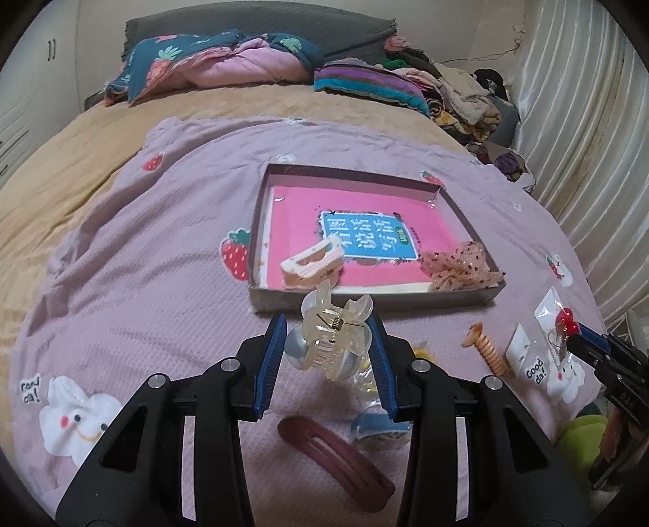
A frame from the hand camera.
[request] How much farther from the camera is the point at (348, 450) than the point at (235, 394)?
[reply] 0.08 m.
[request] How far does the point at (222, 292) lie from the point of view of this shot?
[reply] 0.23 m.
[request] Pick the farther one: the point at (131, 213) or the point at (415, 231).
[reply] The point at (415, 231).
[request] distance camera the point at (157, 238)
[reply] 0.25 m.
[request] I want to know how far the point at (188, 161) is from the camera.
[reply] 0.37 m.
